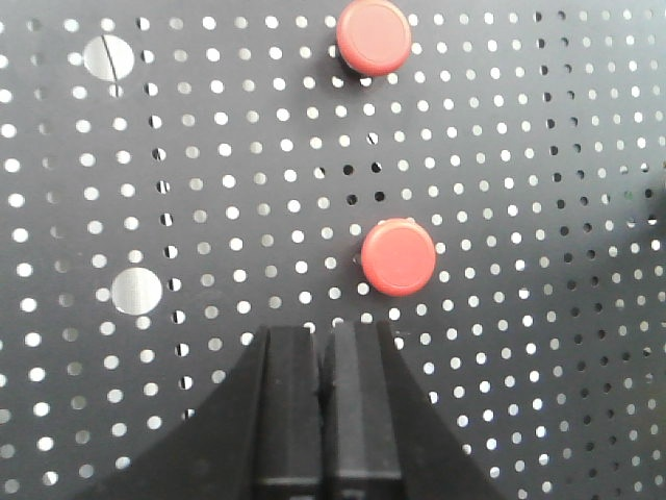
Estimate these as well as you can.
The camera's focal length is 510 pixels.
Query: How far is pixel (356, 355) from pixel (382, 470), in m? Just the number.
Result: 0.030
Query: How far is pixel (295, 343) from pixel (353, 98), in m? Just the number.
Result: 0.192
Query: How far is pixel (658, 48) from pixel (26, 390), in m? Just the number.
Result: 0.404
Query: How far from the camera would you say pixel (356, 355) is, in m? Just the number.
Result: 0.099
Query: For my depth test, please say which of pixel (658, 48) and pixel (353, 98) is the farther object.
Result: pixel (658, 48)
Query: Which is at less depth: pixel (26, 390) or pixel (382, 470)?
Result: pixel (382, 470)
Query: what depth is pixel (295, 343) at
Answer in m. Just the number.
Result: 0.105
